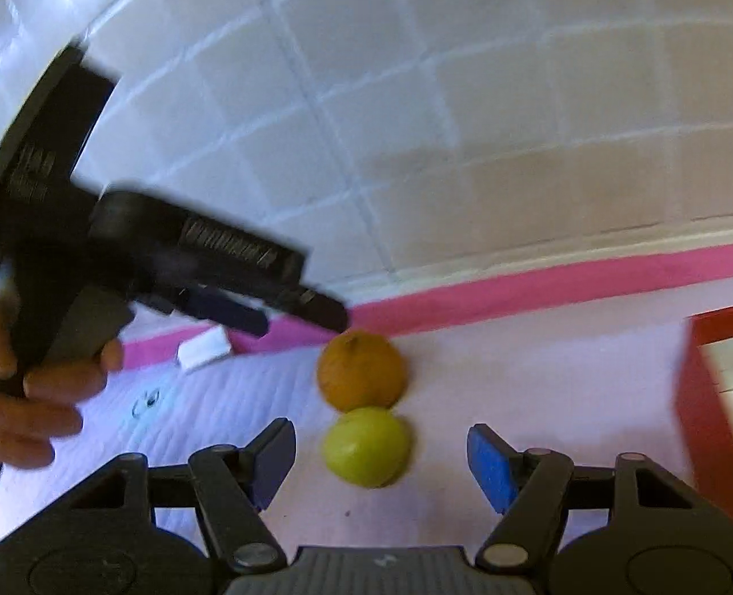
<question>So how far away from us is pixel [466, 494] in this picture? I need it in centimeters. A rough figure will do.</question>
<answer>21 cm</answer>
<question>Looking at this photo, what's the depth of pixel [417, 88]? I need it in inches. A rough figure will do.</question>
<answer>10 in</answer>
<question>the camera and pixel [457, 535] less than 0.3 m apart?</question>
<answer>yes</answer>
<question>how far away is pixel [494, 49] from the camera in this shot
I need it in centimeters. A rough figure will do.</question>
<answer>22 cm</answer>
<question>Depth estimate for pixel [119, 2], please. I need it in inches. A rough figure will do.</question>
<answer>9 in</answer>
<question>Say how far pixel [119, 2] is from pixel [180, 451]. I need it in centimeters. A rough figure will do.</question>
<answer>37 cm</answer>
